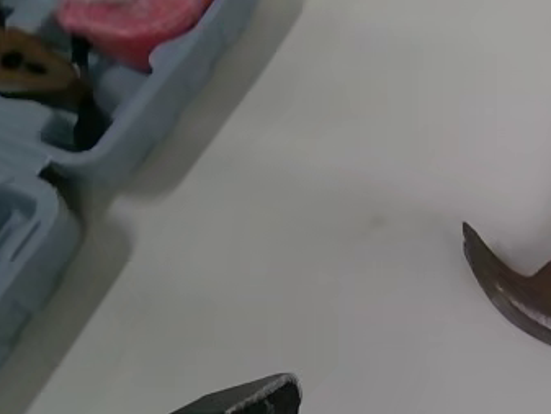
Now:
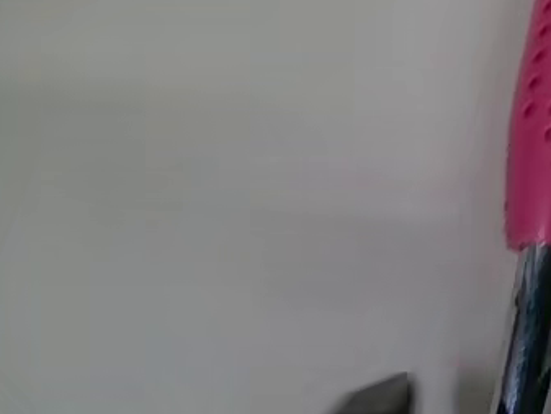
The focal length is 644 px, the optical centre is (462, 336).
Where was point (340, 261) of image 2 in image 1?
[519, 140]
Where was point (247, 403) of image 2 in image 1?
[460, 192]
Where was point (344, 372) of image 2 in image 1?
[512, 186]
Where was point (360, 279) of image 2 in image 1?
[527, 149]
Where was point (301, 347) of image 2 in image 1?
[492, 172]
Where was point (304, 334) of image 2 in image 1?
[495, 167]
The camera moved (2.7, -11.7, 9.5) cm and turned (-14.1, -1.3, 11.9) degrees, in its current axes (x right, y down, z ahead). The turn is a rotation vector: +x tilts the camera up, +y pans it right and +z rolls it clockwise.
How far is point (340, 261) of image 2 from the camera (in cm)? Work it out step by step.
Match in image 1: (519, 140)
Lens distortion: small
Without the rotation = (519, 140) rotated by (14.1, 1.3, -11.9) degrees = (477, -61)
Parallax in y = -61 − 261 = -322 px
Pixels from centre = -61 − 336 = -397 px
Depth = (focal length × move down − pixels from centre × move ahead) / parallax = (644 × (-11.7) − (-397) × 9.5) / (-322) = (-7534.8 − (-3771.5)) / (-322) = -3763.3 / (-322) = 11.7 cm
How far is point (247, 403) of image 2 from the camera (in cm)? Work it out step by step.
Match in image 1: (460, 192)
Lens distortion: small
Without the rotation = (460, 192) rotated by (14.1, 1.3, -11.9) degrees = (425, 16)
Parallax in y = 16 − 403 = -387 px
Pixels from centre = 16 − 336 = -320 px
Depth = (focal length × move down − pixels from centre × move ahead) / parallax = (644 × (-11.7) − (-320) × 9.5) / (-387) = (-7534.8 − (-3040)) / (-387) = -4494.8 / (-387) = 11.6 cm
